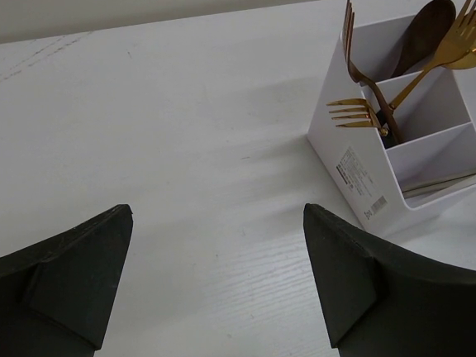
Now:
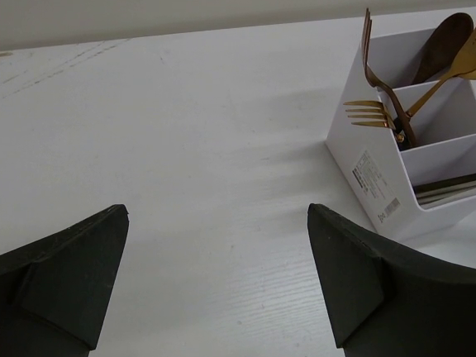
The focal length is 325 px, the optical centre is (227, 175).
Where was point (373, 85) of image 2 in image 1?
[356, 80]
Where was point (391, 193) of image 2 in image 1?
[377, 191]
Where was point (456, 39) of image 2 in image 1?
[438, 26]
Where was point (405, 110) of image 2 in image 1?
[388, 102]
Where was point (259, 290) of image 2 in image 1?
[247, 299]
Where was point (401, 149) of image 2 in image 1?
[386, 146]
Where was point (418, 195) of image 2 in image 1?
[404, 190]
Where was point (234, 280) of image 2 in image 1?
[221, 291]
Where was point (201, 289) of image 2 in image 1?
[187, 303]
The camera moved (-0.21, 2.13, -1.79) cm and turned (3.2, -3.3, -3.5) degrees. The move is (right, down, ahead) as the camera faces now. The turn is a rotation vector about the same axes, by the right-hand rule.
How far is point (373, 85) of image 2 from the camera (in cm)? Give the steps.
Same point in image 1: (356, 80)
Lens distortion: small
Without the rotation = (356, 80) rotated by (-3.2, 3.3, 3.5) degrees = (381, 106)
Disparity in y = 106 - 85 = 21 px
Pixels from centre = 106 - 175 = -69 px
Depth = (focal length · move down - pixels from centre · move ahead) / disparity = (325 · 2.13 - (-69) · (-1.79)) / 21 = (692.25 - 123.51) / 21 = 568.74 / 21 = 27.1 cm
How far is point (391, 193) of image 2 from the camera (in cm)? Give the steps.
Same point in image 1: (377, 191)
Lens distortion: small
Without the rotation = (377, 191) rotated by (-3.2, 3.3, 3.5) degrees = (399, 220)
Disparity in y = 220 - 193 = 27 px
Pixels from centre = 220 - 175 = 45 px
Depth = (focal length · move down - pixels from centre · move ahead) / disparity = (325 · 2.13 - 45 · (-1.79)) / 27 = (692.25 - (-80.55)) / 27 = 772.8 / 27 = 28.6 cm
